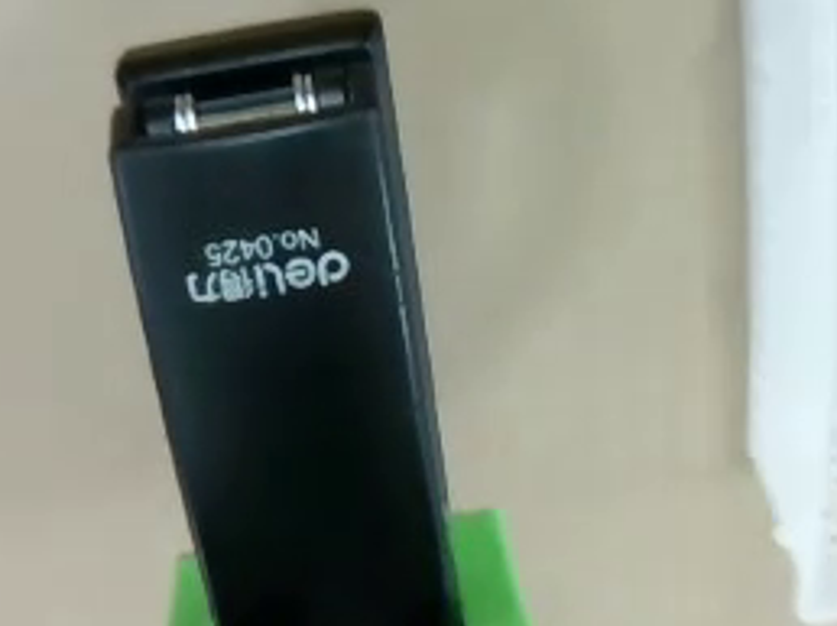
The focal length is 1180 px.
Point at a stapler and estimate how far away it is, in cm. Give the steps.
Pixel: (283, 413)
Opposite edges: (187, 502), (443, 460)
Size in pixels = √((443 - 187)² + (502 - 460)²) = 259 px
Actual size ≈ 2.7 cm
Depth = focal length · actual size / size in pixels = 1180 · 2.7 / 259 = 12.3 cm
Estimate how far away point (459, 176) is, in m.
0.327
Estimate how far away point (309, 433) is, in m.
0.117
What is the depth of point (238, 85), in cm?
11.9
